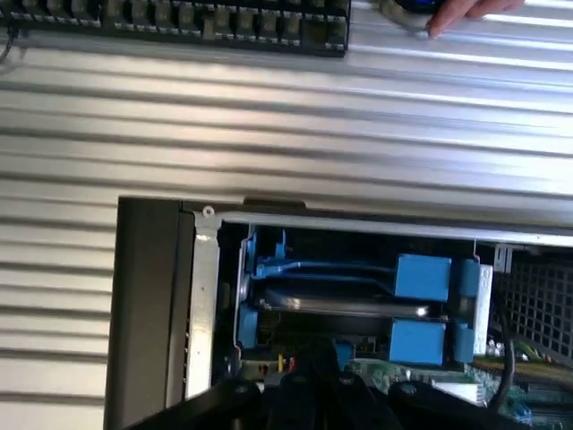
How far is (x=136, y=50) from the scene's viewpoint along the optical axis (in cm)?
32.2

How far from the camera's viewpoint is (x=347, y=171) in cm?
33.2

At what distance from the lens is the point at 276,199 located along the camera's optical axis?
0.330m

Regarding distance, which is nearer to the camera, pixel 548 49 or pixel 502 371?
pixel 502 371

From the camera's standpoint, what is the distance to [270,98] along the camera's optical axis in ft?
1.076

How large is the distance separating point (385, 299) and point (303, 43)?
0.772ft

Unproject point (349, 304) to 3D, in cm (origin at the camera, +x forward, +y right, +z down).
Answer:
(17.8, 3.2, 4.3)

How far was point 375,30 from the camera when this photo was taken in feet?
1.087

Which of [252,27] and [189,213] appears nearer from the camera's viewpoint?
[189,213]

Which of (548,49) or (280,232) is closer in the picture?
(280,232)

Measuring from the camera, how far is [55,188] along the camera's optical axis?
32.2cm

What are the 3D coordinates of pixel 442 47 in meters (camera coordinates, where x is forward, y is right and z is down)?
(0.334, 0.150, -0.165)

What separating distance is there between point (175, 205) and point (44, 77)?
10.64 inches

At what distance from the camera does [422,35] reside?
33.4 centimetres

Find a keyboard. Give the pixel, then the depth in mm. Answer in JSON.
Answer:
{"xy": [179, 22], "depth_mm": 289}

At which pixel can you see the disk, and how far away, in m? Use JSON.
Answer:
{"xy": [333, 301], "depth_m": 0.179}

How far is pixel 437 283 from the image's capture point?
17.1 centimetres

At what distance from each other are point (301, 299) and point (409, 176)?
0.677ft

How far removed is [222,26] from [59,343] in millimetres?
321
